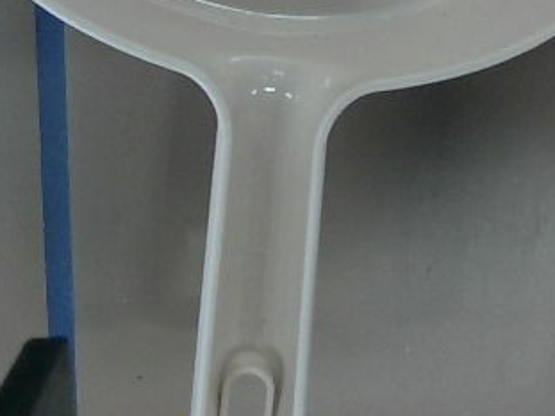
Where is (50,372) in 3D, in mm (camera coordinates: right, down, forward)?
(-35, 25, 130)

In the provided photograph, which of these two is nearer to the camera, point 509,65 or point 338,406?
point 509,65

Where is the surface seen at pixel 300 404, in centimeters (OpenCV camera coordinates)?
(0.6, 5.3, 23.3)

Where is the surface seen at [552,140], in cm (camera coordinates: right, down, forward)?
(9.9, -2.5, 30.1)

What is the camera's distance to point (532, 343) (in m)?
0.33

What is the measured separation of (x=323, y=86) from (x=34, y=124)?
0.12m

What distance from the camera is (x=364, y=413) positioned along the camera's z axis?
332 mm

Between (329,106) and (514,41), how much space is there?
0.06 metres

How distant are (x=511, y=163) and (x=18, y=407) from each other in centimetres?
22.5

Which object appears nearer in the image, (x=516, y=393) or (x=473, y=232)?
(x=473, y=232)

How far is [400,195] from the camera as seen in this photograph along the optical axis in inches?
12.00

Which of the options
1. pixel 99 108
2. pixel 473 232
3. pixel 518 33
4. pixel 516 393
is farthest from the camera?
pixel 516 393

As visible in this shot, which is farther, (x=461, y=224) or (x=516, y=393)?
(x=516, y=393)

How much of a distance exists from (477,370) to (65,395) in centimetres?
22.1

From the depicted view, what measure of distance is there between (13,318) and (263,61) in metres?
0.15

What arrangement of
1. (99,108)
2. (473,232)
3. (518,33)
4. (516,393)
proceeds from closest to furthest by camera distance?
1. (518,33)
2. (99,108)
3. (473,232)
4. (516,393)

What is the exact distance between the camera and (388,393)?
1.081 ft

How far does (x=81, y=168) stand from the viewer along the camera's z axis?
296 mm

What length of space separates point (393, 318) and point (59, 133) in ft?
0.46

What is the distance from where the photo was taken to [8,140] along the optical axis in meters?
0.29

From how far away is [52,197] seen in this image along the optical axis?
299mm

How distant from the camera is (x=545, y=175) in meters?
0.30

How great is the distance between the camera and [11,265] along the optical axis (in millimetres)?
306
